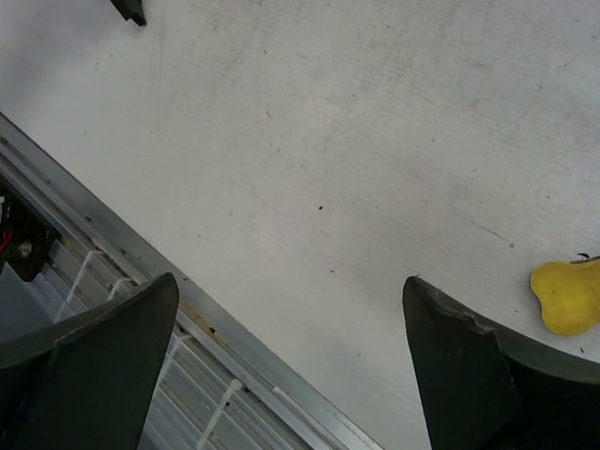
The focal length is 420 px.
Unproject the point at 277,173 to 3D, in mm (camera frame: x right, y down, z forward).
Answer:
(-18, -41, 340)

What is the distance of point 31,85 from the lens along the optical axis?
1.745ft

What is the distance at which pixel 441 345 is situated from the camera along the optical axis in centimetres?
10.6

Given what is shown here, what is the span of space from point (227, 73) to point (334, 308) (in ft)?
0.75

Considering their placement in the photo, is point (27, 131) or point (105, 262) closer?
point (105, 262)

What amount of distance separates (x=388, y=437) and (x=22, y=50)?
62.3cm

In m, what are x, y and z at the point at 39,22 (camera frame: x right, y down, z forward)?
(-0.329, -0.256, 0.541)

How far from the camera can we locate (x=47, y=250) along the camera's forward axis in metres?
0.47

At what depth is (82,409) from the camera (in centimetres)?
8.7

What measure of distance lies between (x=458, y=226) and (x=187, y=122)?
25.9cm

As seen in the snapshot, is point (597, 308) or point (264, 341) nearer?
point (597, 308)

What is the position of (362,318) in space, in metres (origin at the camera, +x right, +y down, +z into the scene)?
(0.043, 0.065, 0.290)

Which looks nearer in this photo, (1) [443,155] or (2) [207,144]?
(1) [443,155]

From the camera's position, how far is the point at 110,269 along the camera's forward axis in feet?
1.40

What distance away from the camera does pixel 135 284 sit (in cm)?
40.8

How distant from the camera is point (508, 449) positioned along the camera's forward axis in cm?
7.1

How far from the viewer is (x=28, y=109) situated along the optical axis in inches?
20.85

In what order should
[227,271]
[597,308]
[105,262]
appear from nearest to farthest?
[597,308] → [227,271] → [105,262]

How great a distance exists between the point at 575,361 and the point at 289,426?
27.5cm

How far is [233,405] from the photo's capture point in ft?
1.10

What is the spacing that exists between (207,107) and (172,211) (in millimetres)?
100

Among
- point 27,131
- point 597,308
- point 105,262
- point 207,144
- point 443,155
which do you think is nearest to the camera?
point 597,308

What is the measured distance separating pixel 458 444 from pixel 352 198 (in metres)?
0.22
